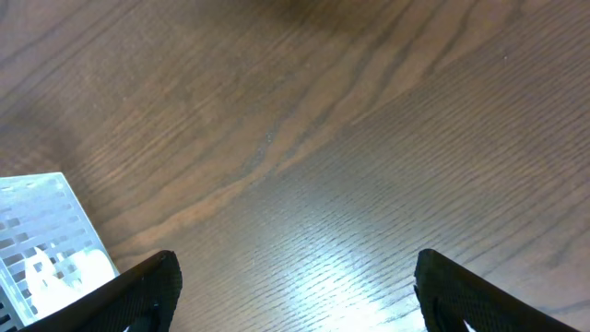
Out of the spot at (510, 62) and the spot at (35, 42), the one further from the camera is the spot at (35, 42).
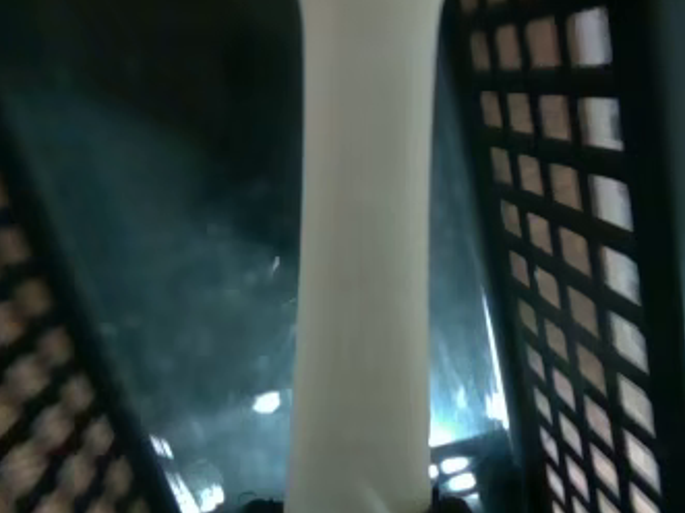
Out of the spot at (487, 360) and the spot at (630, 21), the one further from the camera is the spot at (487, 360).
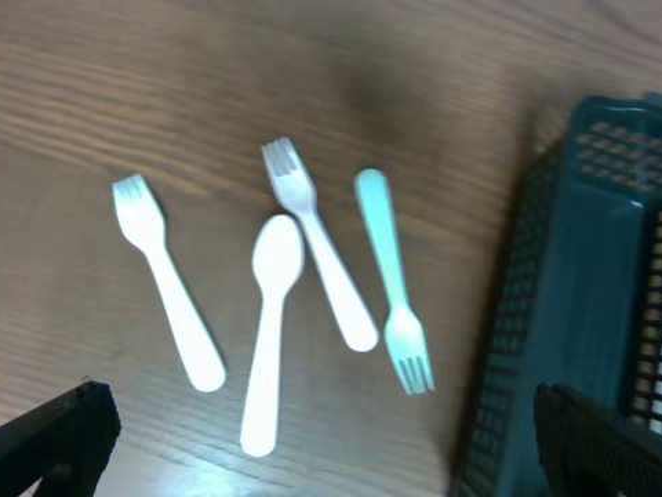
Out of the spot at (279, 122) and the spot at (48, 470), the one further from the camera is the spot at (279, 122).
